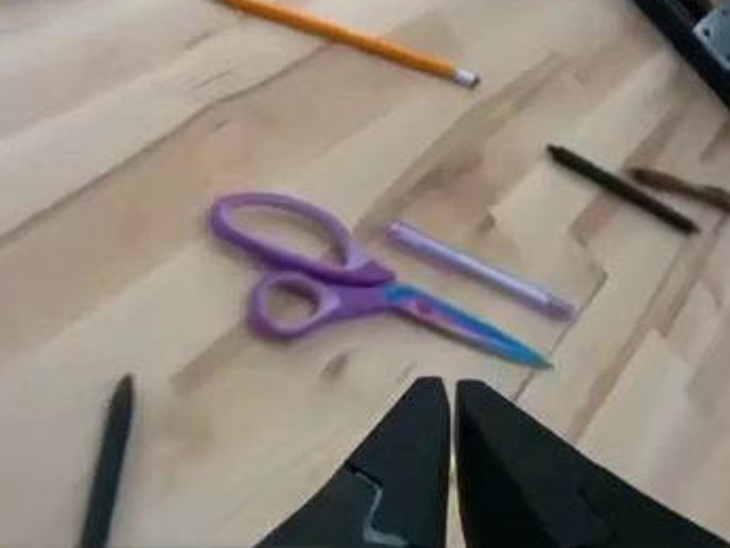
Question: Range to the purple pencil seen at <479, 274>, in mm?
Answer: 401 millimeters

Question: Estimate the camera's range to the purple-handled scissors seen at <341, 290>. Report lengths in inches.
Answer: 13.8 inches

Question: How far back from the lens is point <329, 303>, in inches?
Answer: 13.6 inches

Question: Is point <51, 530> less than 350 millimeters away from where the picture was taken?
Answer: Yes

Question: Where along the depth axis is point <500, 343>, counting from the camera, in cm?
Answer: 38.8 centimeters

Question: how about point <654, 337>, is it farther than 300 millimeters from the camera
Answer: Yes

